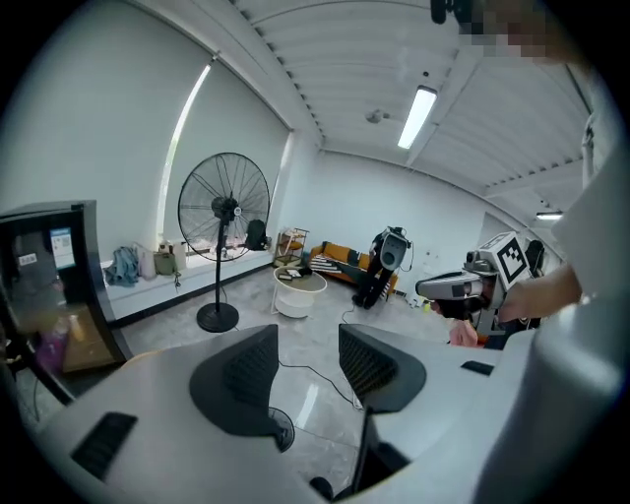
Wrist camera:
please estimate depth for the fan @ x=223, y=213
Answer in centimetres. A rough figure will do. Leave out the unit. 97
depth of point x=257, y=323
Answer in centimetres. A rough figure will do. Leave out the unit. 138
What's nearer the camera in this picture, point x=377, y=120 or point x=334, y=367? point x=334, y=367
Please report the distance between the lens and point x=276, y=202. Answer in centimetres. A rough figure will do. Leave out the unit. 252
Point x=394, y=187 — depth? Answer in centimetres. A rough figure will do. Leave out the unit. 281
How far away does point x=280, y=236 sit from the point where this was shot? Answer in centimetres. A rough figure will do. Leave out the unit. 272
How far does point x=373, y=279 lie from the point of view of this shot? Answer in centimetres. A rough figure will do. Leave out the unit. 221
